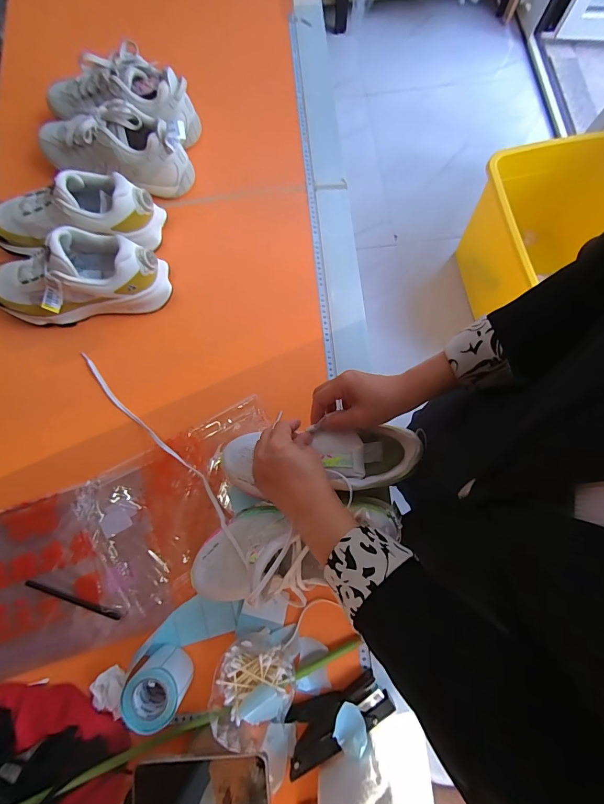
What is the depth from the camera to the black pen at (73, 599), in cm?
50.3
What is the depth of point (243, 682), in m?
0.419
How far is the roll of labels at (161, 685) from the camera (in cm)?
45.4
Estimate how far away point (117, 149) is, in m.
0.552
